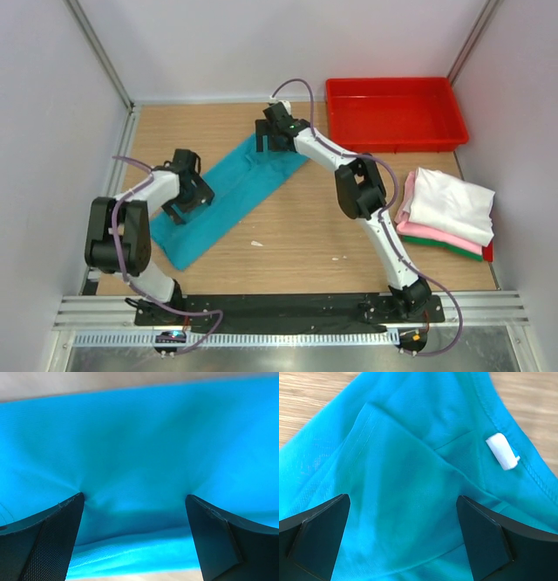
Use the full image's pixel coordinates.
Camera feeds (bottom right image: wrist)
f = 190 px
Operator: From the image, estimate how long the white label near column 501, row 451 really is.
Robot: About 2.8 cm.
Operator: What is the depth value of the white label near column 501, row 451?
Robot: About 13.4 cm.
